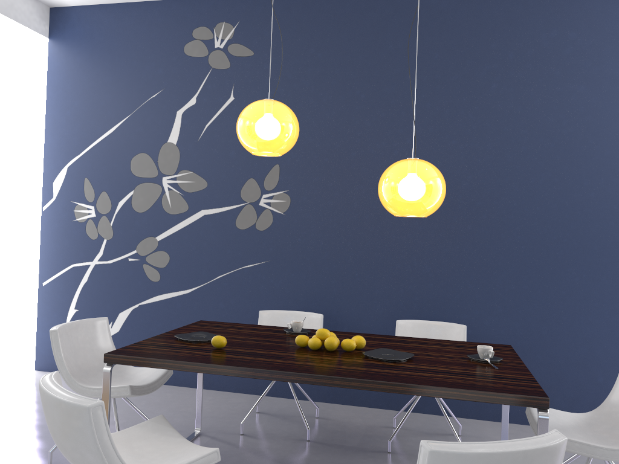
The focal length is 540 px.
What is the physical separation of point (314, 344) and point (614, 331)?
8.32 ft

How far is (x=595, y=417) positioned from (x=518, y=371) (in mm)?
648

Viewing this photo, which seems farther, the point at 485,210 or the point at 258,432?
the point at 485,210

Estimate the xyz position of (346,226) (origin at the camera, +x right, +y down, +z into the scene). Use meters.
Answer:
(0.31, -0.05, 4.49)

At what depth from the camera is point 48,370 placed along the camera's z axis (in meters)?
5.12

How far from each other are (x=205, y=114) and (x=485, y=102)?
2384 millimetres

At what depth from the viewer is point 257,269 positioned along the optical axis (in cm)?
466

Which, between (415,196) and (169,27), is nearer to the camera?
(415,196)

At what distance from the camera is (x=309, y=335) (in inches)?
132

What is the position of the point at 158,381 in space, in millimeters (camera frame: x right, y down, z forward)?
(-933, 926, 3317)

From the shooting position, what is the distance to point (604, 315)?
13.2ft

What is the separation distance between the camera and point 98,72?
5039 mm

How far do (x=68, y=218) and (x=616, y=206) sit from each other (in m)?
4.72

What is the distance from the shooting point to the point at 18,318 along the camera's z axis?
533cm

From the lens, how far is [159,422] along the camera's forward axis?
2500 millimetres

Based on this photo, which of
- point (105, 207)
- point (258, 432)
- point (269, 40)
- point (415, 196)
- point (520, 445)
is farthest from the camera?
point (105, 207)

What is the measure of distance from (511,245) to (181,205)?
111 inches

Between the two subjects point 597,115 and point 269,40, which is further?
point 269,40

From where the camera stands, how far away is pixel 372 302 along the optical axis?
443cm

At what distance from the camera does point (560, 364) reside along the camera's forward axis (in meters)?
4.10

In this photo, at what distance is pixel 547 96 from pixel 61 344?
384cm

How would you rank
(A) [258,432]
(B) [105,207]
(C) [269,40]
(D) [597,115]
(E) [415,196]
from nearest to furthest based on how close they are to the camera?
1. (E) [415,196]
2. (A) [258,432]
3. (D) [597,115]
4. (C) [269,40]
5. (B) [105,207]

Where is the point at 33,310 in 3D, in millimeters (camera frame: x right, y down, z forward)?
(-2838, 811, 5514)
